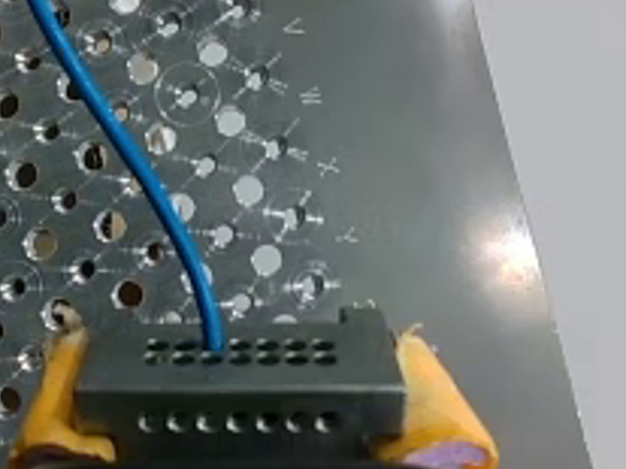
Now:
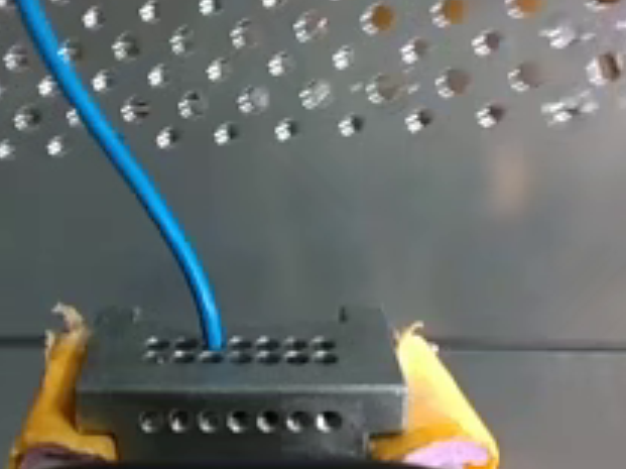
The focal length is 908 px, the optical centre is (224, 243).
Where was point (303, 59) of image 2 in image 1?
out of view
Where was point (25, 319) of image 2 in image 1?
out of view
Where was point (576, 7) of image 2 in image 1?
out of view
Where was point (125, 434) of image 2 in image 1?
moved
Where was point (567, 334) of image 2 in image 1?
out of view
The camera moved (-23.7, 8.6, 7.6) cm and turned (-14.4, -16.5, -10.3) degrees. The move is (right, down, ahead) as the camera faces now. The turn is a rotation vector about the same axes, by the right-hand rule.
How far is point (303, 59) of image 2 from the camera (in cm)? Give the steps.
In image 1: out of view, so can't triangulate
Depth by eye ≈ 27.3 cm
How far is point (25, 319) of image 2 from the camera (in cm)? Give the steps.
In image 1: out of view, so can't triangulate
Depth by eye ≈ 32.3 cm
